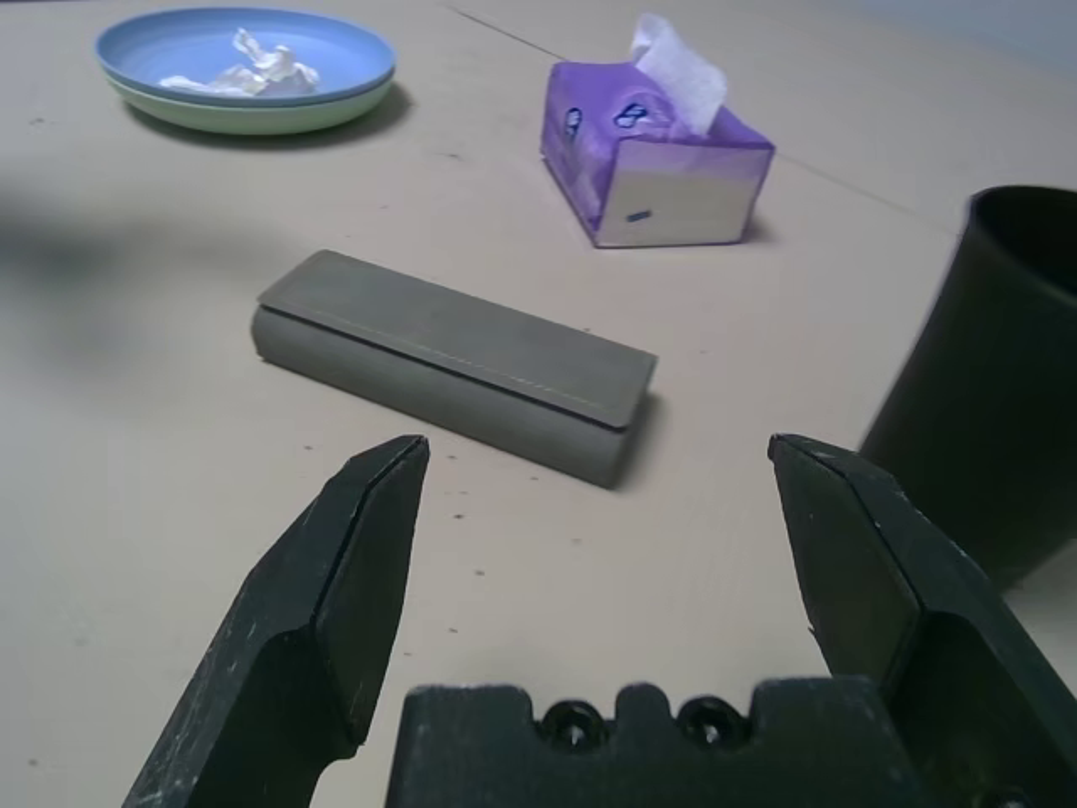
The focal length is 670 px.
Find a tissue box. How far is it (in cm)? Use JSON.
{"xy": [645, 184], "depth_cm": 34.8}
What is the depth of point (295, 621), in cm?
7.6
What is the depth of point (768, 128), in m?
0.55
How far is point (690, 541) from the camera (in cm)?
22.7
